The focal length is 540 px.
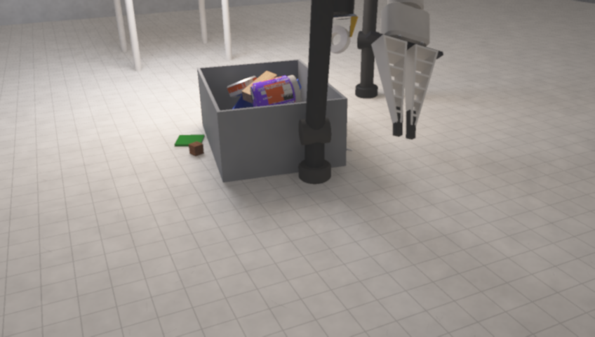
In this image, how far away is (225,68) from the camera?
1.53m

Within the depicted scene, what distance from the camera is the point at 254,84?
4.206ft

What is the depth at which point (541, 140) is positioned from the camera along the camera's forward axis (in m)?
1.44

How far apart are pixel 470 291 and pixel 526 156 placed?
1.966 ft

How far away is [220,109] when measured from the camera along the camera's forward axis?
5.172ft

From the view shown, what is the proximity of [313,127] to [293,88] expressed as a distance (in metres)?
0.16

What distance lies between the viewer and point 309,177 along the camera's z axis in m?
1.22

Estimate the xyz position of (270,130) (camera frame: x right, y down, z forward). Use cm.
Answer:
(-6.1, -8.6, 121.8)

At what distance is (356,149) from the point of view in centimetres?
139.9

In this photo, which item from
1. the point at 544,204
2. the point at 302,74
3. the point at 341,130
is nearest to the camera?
the point at 544,204

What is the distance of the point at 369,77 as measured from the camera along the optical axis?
1770 mm

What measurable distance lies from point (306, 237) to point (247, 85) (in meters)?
0.56

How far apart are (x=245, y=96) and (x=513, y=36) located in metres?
1.78

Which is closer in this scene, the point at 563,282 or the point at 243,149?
the point at 563,282

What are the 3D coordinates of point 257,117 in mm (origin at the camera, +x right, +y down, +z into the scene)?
(-89, -113, 1197)

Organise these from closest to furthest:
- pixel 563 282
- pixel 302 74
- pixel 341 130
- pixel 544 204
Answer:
1. pixel 563 282
2. pixel 544 204
3. pixel 341 130
4. pixel 302 74

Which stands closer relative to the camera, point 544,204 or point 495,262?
point 495,262

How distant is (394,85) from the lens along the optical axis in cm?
68.7

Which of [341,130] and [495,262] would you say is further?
[341,130]

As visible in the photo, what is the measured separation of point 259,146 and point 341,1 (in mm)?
422

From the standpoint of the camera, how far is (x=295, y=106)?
47.69 inches

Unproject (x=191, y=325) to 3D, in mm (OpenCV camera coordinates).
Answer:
(-158, 234, 806)

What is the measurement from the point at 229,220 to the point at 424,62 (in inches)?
21.35
